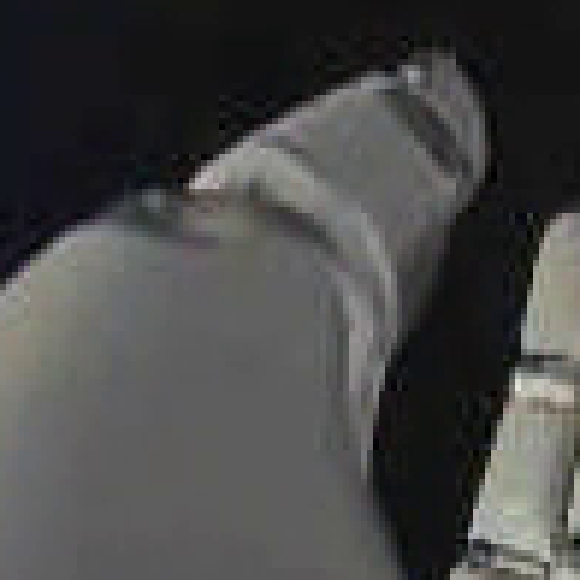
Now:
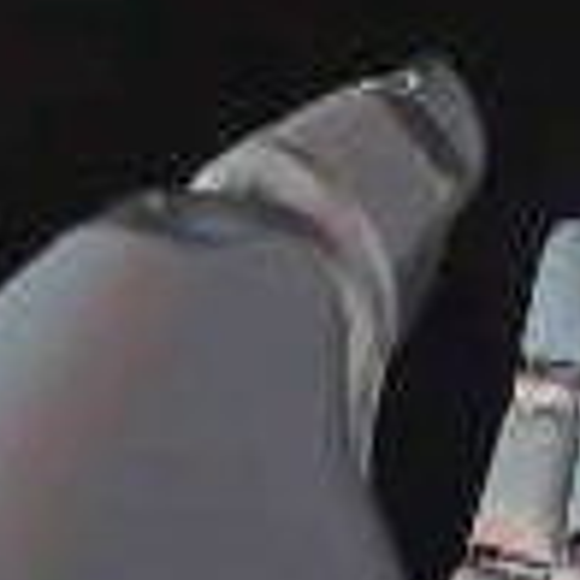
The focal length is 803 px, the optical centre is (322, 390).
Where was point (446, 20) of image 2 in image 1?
[450, 18]
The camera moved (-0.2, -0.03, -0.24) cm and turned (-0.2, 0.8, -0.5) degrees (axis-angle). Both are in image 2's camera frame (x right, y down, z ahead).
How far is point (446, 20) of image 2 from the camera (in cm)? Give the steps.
In image 1: (450, 18)
Lens distortion: too large to triangulate
Estimated depth ≈ 79.0 cm
